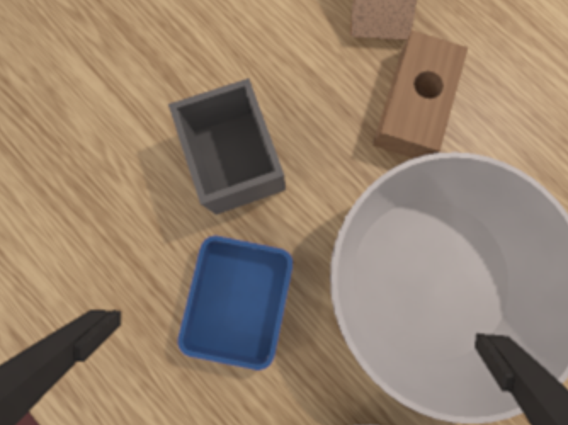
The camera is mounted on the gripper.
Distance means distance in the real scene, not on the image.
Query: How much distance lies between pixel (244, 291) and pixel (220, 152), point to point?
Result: 13 centimetres
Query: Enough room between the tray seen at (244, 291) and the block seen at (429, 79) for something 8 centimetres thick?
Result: Yes
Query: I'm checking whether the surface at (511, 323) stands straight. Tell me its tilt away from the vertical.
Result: 36 deg
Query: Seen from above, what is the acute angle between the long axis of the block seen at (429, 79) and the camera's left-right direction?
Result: 71 deg
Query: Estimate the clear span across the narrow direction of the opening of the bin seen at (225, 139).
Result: 6 centimetres
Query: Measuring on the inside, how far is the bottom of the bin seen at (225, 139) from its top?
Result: 6 centimetres
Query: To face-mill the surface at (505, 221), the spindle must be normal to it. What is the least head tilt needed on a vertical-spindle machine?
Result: 61 deg
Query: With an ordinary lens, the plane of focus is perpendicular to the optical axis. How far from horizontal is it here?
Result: 8 deg
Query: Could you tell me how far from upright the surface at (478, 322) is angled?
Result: 90 deg
